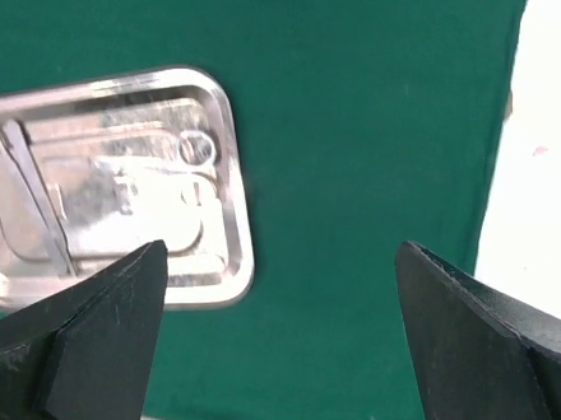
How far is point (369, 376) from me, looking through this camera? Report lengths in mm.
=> 345 millimeters.
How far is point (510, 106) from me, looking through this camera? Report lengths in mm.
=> 286 millimeters.
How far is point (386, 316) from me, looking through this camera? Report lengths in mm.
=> 333 millimeters.
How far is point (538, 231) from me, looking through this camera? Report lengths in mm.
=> 299 millimeters.
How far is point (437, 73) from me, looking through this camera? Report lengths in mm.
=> 291 millimeters.
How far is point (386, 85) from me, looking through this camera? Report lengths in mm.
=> 300 millimeters.
